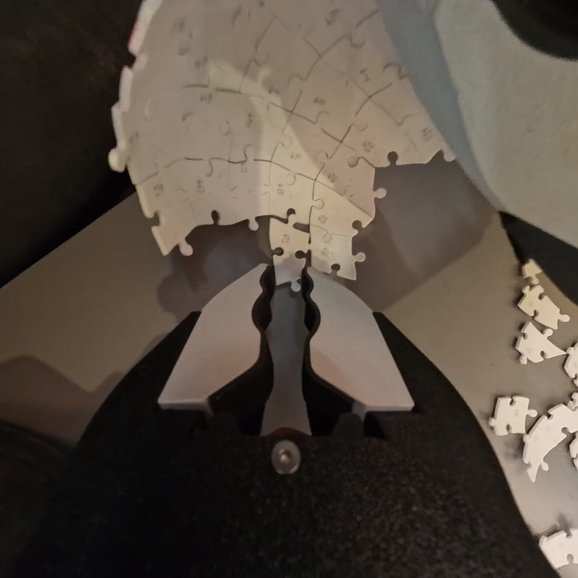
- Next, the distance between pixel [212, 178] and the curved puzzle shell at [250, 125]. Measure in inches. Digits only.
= 1.1
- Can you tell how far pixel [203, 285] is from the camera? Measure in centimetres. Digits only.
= 14.2
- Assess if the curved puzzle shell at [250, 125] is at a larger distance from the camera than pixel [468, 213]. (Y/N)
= N
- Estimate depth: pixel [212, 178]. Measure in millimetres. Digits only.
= 108
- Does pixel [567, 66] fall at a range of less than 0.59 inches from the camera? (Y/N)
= N
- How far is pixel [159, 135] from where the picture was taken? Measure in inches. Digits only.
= 3.1
